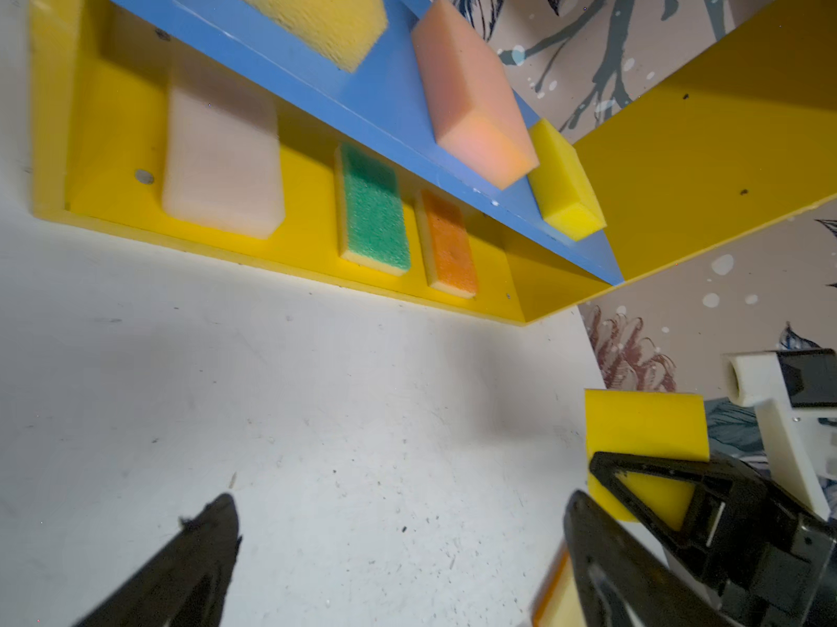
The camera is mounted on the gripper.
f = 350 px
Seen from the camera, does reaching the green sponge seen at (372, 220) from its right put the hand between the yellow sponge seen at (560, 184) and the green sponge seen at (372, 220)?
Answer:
Yes
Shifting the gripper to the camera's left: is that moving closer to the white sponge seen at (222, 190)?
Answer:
Yes
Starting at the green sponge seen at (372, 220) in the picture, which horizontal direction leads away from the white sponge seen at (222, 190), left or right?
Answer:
Right
